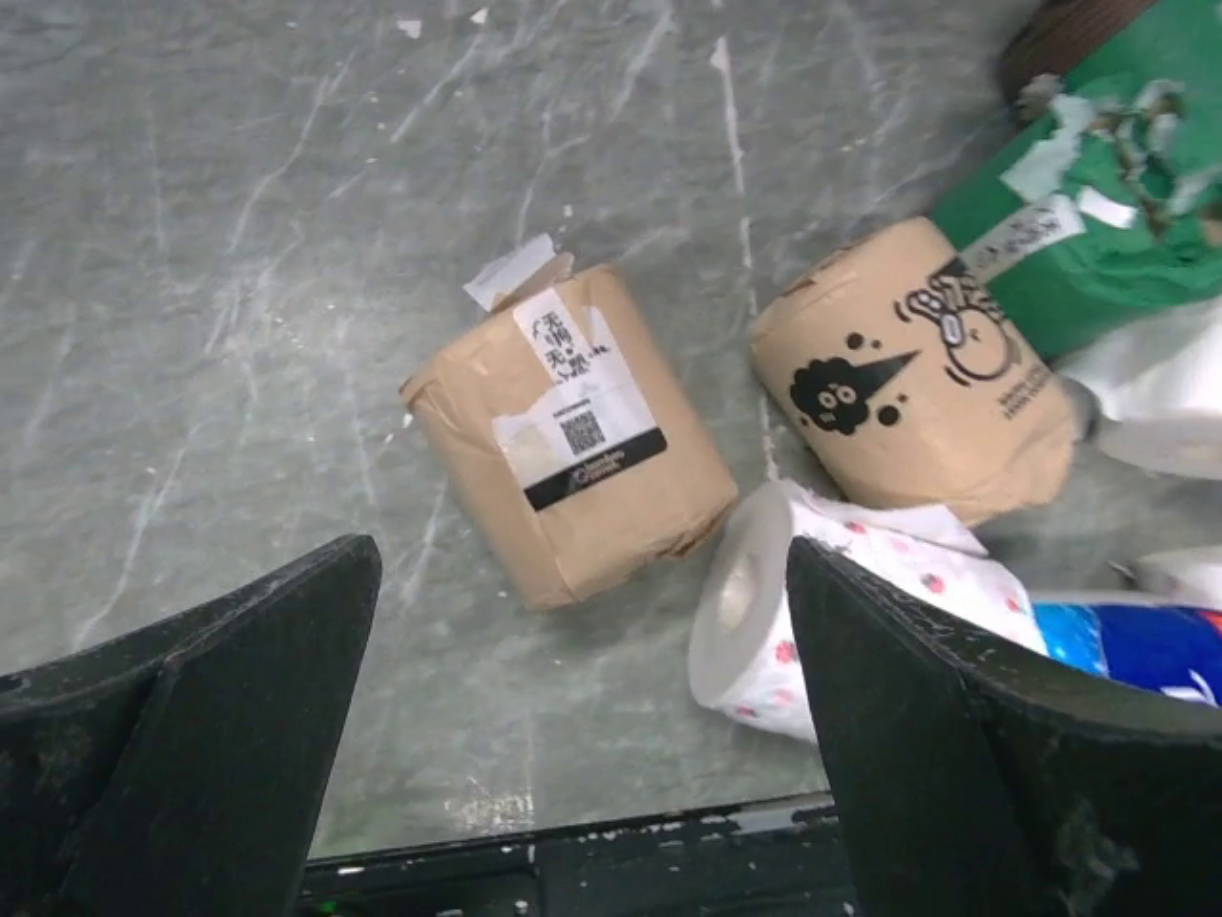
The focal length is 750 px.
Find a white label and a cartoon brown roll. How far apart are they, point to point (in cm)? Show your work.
White label: at (592, 428), depth ≈ 29.7 cm
Cartoon brown roll: at (888, 354), depth ≈ 32.4 cm
Gap across the image ≈ 13.2 cm
Depth gap = 32.4 − 29.7 = 2.7 cm
Distance = √(gap across the image² + depth gap²) = √(13.2² + 2.7²) = 13.5 cm
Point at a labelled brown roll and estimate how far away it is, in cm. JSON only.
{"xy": [1062, 33], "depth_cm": 39.4}
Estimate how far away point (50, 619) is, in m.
0.35
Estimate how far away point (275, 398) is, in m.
0.38
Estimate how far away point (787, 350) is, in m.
0.35
